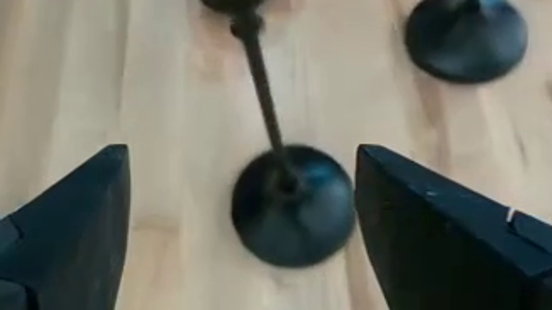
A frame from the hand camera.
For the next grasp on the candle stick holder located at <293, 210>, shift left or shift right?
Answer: That's right.
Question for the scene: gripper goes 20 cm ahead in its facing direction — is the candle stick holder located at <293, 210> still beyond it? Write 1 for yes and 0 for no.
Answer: 0
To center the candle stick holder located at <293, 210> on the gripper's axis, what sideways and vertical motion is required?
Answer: It's 3.7 cm right and 11.0 cm down in the gripper's frame.
